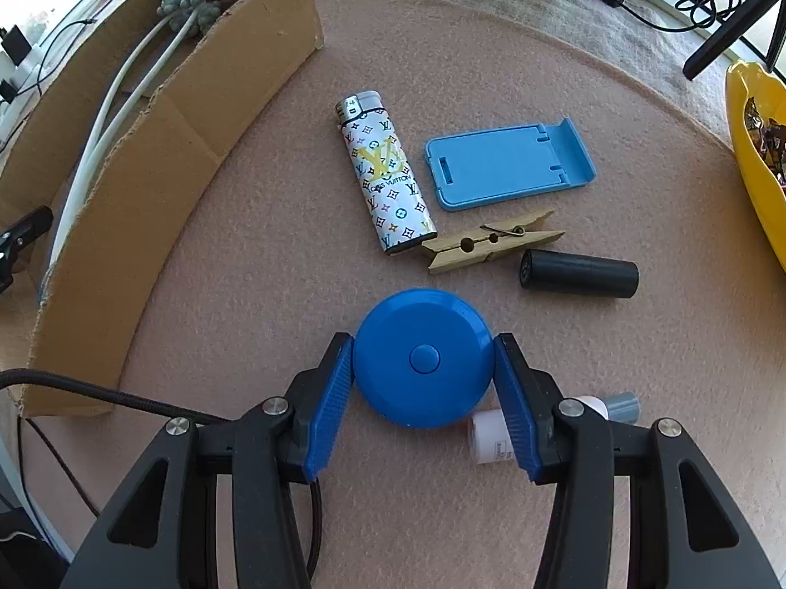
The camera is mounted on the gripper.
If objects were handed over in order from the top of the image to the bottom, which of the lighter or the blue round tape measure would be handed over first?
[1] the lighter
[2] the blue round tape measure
1
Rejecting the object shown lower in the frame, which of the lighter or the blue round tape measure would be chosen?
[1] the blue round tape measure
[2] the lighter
2
